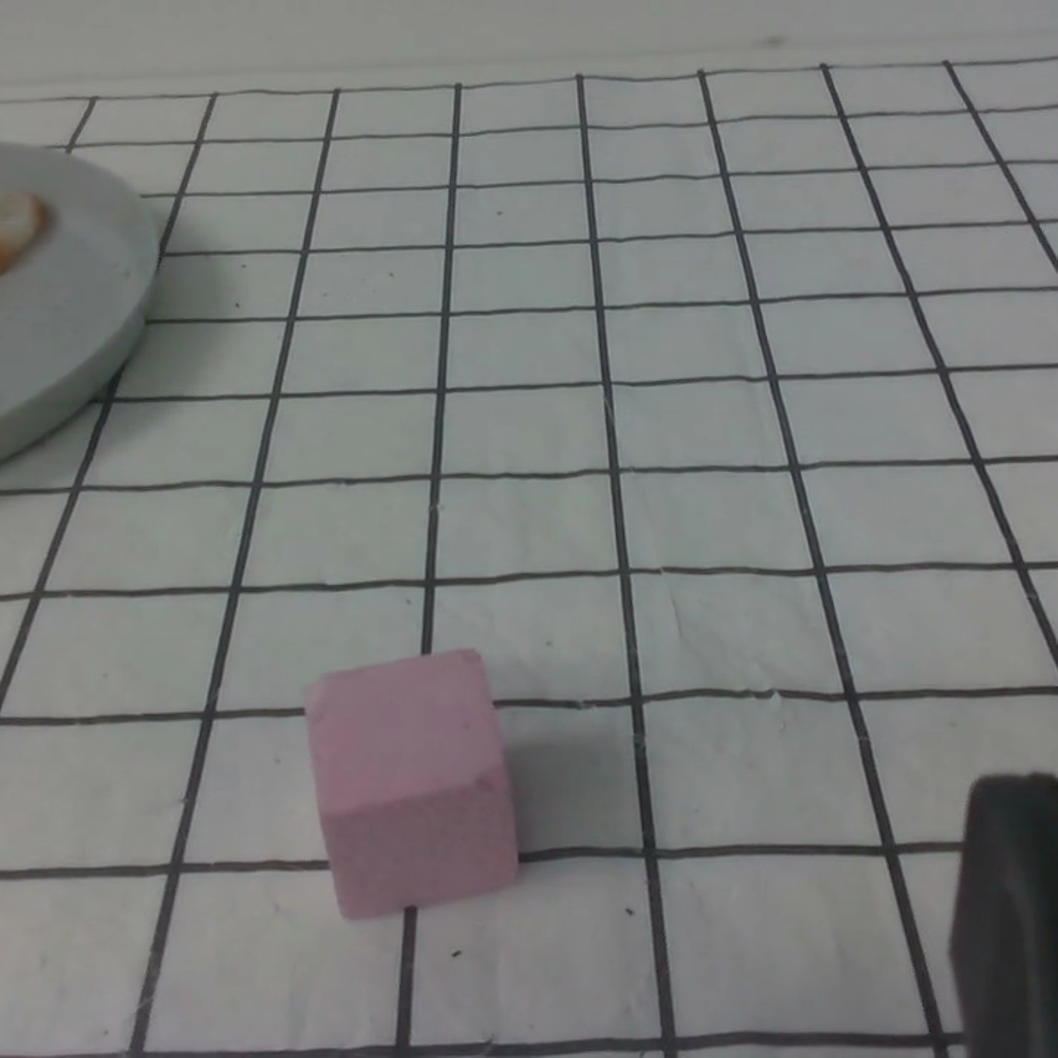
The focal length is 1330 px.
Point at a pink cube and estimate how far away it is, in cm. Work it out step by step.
Location: (412, 782)
Edges: (388, 663), (434, 902)
Size in pixels = sqrt((434 - 388)^2 + (902 - 663)^2) = 243 px
Physical size: about 4.7 cm
Distance from the camera = focal length * physical size / size in pixels = 1330 * 4.7 / 243 = 25.7 cm
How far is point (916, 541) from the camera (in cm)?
33.1
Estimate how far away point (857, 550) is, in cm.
32.9
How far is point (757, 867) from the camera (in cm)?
26.4
